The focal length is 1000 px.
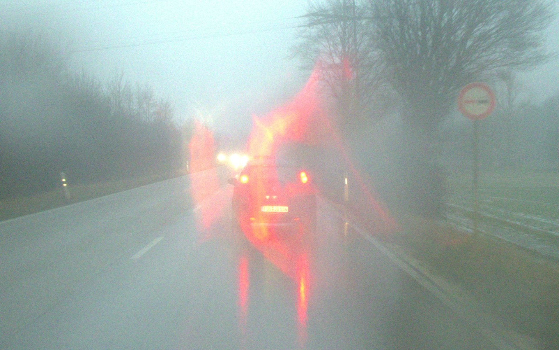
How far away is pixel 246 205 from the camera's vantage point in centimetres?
1820

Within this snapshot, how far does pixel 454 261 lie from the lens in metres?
13.6

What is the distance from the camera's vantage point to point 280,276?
60.1 feet

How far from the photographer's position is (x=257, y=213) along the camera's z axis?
1839cm

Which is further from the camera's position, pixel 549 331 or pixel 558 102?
pixel 558 102

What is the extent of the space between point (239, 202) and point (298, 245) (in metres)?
1.33

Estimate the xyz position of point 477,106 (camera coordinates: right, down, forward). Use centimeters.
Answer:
(309, -99, 1541)

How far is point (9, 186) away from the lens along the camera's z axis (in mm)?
38253

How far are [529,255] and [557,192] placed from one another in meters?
2.60

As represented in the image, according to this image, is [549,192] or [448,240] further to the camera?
[448,240]

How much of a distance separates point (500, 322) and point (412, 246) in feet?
19.7

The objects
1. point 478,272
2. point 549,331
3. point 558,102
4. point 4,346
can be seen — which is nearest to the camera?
point 4,346

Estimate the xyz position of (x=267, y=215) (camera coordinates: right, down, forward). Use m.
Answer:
(-0.19, 0.80, 18.29)

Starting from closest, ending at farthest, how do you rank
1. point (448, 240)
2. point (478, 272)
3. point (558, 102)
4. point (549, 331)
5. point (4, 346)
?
1. point (4, 346)
2. point (549, 331)
3. point (478, 272)
4. point (558, 102)
5. point (448, 240)

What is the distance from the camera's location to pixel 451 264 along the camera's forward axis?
14.9 m

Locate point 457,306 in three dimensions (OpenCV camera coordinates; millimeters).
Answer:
(1961, 1462, 10862)

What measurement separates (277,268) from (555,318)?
9311 mm

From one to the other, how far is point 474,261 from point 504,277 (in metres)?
1.24

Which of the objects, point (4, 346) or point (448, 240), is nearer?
point (4, 346)

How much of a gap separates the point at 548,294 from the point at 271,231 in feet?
26.2

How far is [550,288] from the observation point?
1143cm

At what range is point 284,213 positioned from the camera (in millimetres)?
18329

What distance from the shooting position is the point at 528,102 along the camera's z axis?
15270 mm
